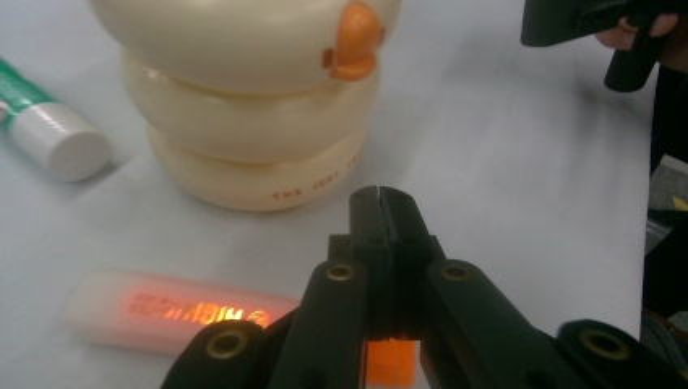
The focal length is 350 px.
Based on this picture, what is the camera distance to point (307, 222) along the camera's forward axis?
0.538 ft

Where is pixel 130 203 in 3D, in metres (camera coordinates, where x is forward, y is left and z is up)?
(0.156, 0.095, -0.004)

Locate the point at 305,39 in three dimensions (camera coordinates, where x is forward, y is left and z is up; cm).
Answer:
(9.4, 1.0, 4.2)

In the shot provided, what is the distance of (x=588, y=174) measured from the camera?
211mm

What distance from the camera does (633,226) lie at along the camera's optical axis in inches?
7.55

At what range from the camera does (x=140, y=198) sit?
0.518 ft

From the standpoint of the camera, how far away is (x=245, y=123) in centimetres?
11.4

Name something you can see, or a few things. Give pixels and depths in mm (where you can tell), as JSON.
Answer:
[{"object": "top ring", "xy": [357, 31]}, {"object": "orange highlighter", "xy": [174, 308], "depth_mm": 120}]

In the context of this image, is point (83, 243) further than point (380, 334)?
Yes

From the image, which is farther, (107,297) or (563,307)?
(563,307)

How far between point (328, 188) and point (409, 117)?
0.09 metres

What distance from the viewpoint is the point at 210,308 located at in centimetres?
12.2

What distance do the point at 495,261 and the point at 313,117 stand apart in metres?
0.11

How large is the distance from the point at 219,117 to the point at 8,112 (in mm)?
107

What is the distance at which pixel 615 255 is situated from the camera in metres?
0.18

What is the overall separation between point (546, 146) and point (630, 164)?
0.06m

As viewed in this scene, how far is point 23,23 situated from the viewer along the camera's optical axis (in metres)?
0.22

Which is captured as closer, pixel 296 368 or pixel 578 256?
pixel 296 368
